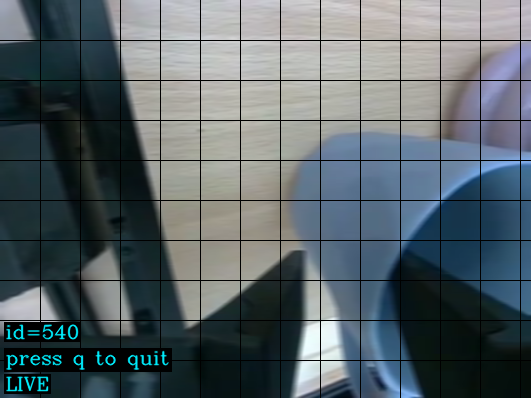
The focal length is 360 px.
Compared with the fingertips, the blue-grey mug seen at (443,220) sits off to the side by 1.9 inches to the right.
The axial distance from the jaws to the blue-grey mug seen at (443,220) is 2.2 inches.
